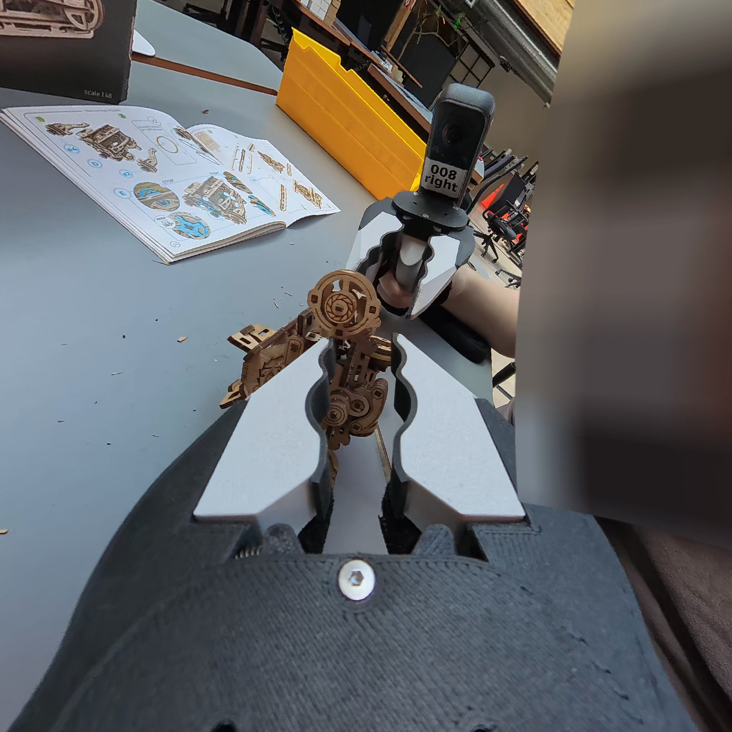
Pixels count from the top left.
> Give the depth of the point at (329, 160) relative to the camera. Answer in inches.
21.8 in
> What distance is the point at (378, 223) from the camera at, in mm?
260 mm
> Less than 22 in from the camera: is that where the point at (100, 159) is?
yes
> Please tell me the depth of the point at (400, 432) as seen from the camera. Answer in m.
0.083 m
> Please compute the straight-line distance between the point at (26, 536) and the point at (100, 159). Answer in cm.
25.4 cm
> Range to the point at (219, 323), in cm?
21.6 cm
